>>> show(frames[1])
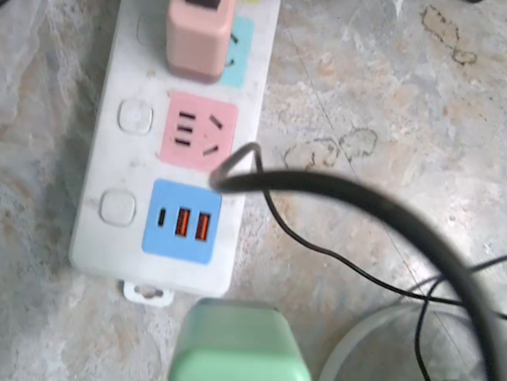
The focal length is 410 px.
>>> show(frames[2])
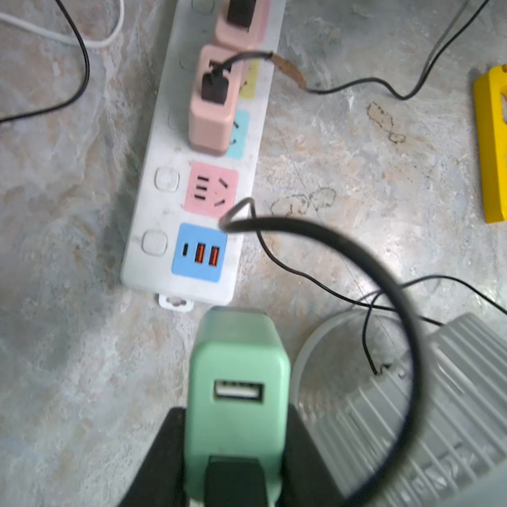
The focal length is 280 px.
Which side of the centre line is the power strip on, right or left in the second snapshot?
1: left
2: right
1
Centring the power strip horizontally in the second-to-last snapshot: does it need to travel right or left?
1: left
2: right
2
